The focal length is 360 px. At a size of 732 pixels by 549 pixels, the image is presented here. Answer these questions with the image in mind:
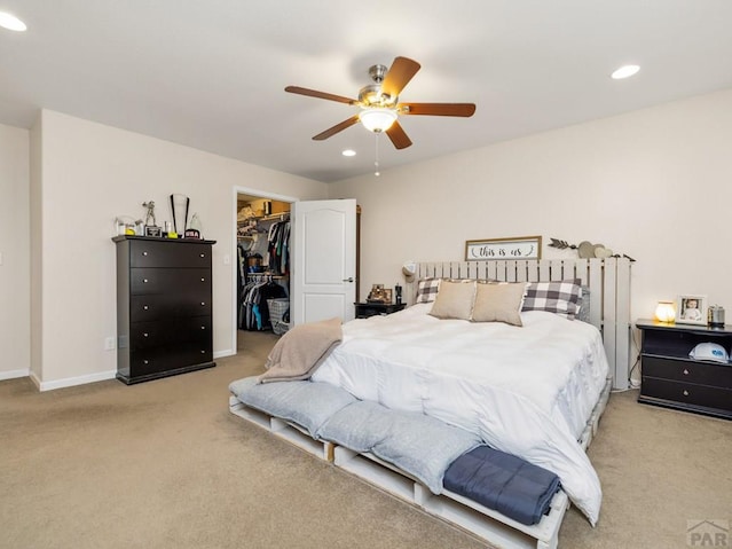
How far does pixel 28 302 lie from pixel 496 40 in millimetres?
4797

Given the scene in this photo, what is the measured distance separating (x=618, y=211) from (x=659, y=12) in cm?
177

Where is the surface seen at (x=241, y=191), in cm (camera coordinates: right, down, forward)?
(-163, -108, 467)

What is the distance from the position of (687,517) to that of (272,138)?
4.13 m

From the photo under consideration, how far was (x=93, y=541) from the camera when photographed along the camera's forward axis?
142 cm

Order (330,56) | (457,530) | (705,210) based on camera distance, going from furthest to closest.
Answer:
(705,210) → (330,56) → (457,530)

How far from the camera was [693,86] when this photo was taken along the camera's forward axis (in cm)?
279

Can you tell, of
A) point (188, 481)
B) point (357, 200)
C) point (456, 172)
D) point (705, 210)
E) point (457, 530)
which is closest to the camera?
point (457, 530)

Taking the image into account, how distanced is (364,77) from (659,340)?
3098 millimetres

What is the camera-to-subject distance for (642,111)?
3.19 meters

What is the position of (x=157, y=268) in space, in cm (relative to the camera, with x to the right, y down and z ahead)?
(-205, -6, 352)

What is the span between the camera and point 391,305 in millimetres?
4419

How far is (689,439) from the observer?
2267 mm

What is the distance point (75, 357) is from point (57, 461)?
1.70m

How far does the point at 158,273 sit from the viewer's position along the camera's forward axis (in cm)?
353

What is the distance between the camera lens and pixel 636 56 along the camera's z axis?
237 cm

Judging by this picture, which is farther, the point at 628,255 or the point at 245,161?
the point at 245,161

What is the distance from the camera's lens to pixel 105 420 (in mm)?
2552

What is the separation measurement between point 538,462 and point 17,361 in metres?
4.71

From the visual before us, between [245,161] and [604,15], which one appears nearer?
[604,15]

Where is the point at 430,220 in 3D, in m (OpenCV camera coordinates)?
(0.82, -0.69, 4.57)

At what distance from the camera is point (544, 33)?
84.1 inches

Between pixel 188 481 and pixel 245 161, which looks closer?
pixel 188 481
